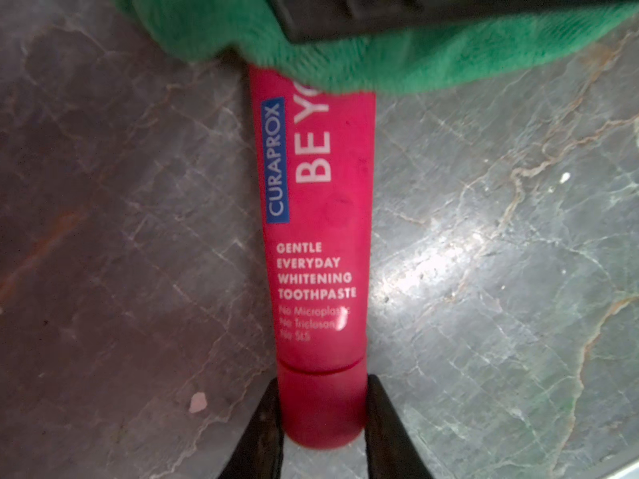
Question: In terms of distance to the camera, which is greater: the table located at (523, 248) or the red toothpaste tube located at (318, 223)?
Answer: The table, by depth.

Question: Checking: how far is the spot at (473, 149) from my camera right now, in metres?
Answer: Estimated at 0.095 metres.

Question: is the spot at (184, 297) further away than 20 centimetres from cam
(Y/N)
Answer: N.

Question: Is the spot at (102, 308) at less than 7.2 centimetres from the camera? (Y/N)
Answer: N.

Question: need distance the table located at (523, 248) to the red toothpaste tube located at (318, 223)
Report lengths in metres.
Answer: Close to 0.084 metres.

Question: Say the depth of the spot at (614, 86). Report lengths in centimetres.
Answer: Roughly 9.4 centimetres.

